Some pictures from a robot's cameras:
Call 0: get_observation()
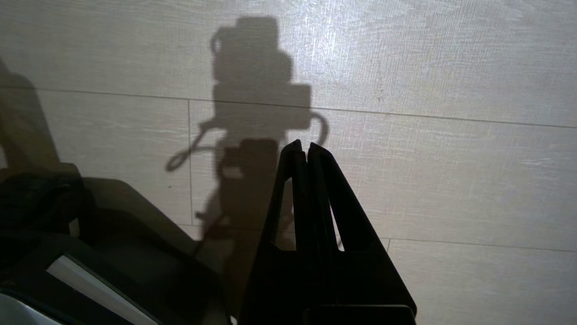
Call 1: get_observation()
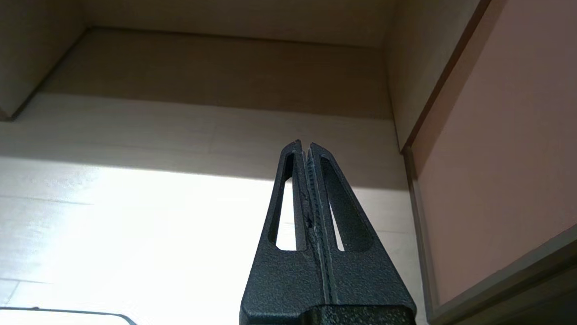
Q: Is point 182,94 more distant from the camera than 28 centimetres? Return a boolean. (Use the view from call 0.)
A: true
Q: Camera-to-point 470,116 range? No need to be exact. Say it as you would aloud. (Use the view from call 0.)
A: forty-four centimetres
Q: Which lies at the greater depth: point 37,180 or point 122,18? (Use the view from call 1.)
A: point 122,18
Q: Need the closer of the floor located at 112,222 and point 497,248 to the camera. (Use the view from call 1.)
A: point 497,248
